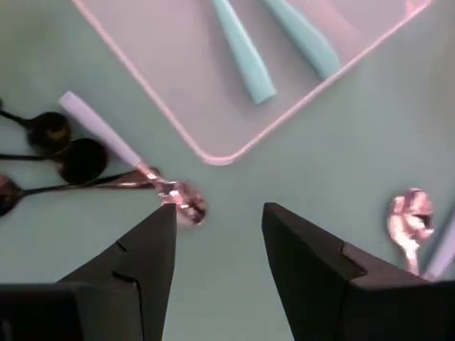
In which lateral direction, left or right, does the purple-handled spoon located at (x=132, y=160) sit relative to the gripper?
Options: right | left
Answer: left
How far does the arm still need to advance before the fingertips are even with the purple-handled spoon located at (x=132, y=160)?
Options: 27.2 cm | 13.9 cm | 3.6 cm | 7.1 cm
Answer: 13.9 cm
